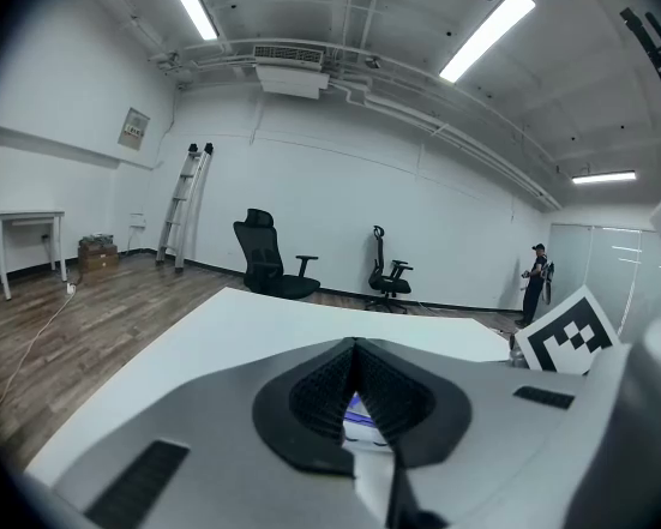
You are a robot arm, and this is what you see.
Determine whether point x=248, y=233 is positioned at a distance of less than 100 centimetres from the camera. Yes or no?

no

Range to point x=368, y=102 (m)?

1.811 metres

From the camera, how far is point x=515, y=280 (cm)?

277.2 centimetres

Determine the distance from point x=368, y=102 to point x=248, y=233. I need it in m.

2.193 metres

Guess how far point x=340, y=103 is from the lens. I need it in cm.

221.2 centimetres

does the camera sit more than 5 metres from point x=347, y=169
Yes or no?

no

